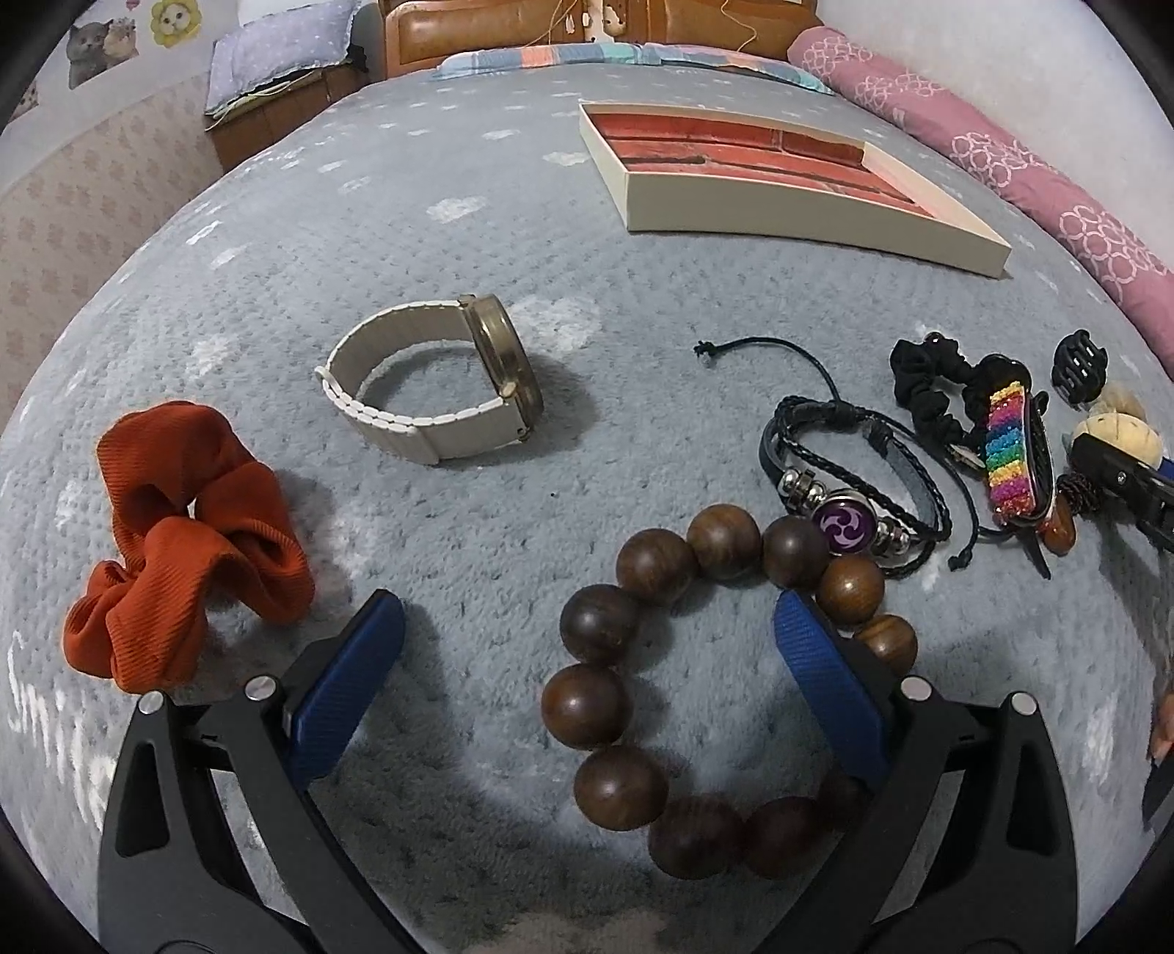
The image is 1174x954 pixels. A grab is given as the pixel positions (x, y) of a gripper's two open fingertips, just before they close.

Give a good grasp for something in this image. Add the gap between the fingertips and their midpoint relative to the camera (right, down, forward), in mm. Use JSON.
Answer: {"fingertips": [[322, 476], [521, 319]], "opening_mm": 90, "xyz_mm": [-52, -26, 142]}

